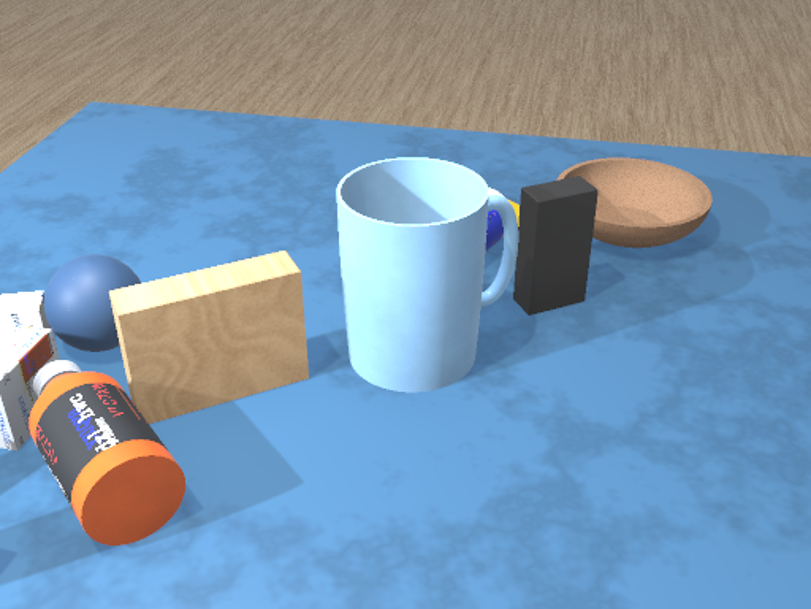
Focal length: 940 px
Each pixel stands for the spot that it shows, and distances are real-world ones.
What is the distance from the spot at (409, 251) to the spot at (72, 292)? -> 9 inches
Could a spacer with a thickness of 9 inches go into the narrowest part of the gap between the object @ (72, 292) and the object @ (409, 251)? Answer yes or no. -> no
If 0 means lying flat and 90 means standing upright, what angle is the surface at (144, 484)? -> 90 degrees
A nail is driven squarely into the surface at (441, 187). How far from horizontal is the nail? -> 0 degrees
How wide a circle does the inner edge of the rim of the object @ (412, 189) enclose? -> 4 inches
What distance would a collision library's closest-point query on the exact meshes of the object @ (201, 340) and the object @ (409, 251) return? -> 1 inch
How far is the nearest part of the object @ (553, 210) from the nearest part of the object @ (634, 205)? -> 2 inches
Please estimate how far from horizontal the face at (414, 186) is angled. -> 90 degrees
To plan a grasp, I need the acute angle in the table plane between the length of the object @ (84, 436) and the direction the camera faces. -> 35 degrees
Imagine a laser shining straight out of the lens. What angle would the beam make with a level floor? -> 34 degrees
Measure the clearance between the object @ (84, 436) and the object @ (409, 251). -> 6 inches
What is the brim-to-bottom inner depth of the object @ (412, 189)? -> 5 inches
